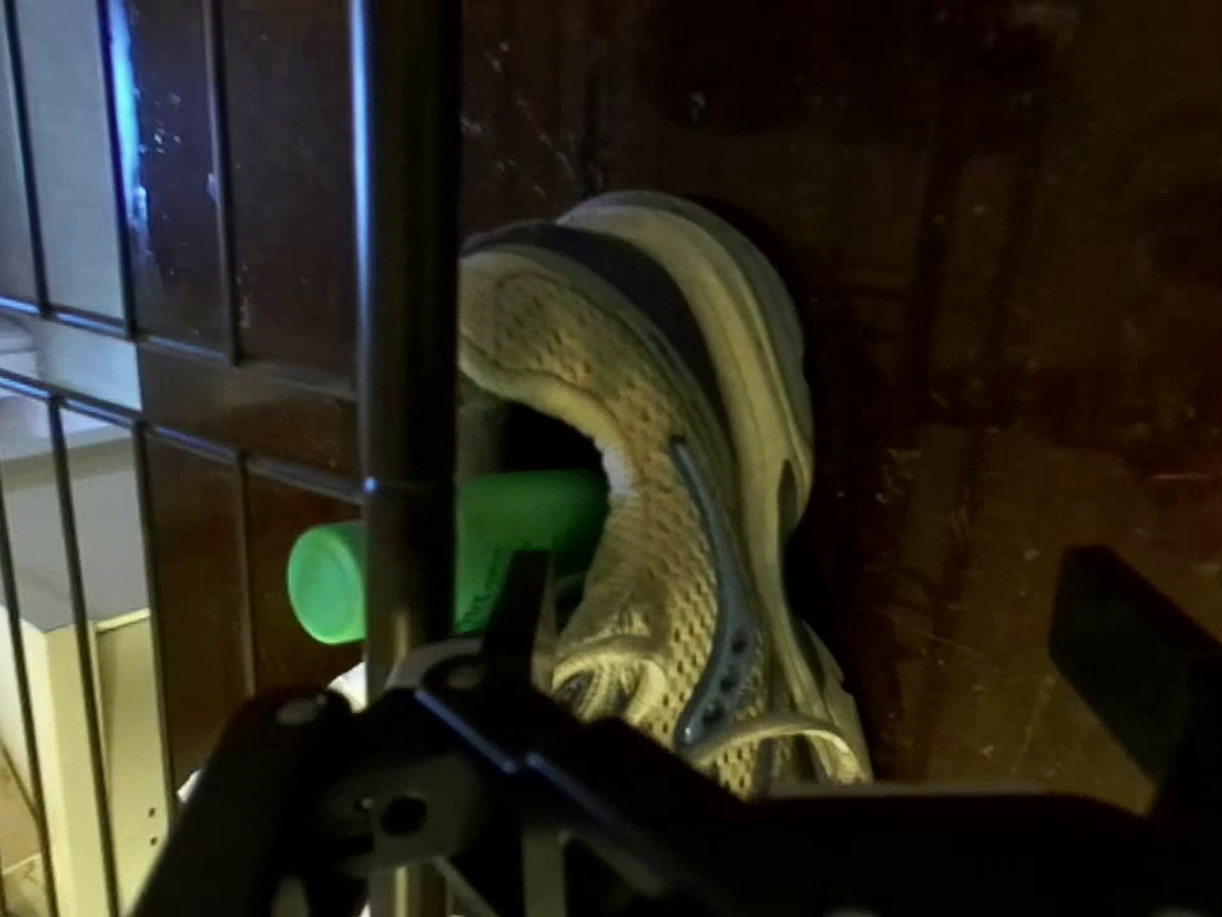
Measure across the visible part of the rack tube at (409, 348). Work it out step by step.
Actual size: about 1.4 cm
Opposite edges: (358, 348), (455, 348)
Size in pixels = 455 - 358 = 97 px
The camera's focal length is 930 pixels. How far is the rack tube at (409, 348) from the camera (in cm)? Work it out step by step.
Distance = focal length * actual size / size in pixels = 930 * 1.4 / 97 = 13.4 cm
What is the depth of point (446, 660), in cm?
11.7
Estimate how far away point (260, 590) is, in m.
0.418
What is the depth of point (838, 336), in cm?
25.8
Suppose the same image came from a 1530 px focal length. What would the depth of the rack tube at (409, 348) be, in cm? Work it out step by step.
Distance = focal length * actual size / size in pixels = 1530 * 1.4 / 97 = 22.1 cm
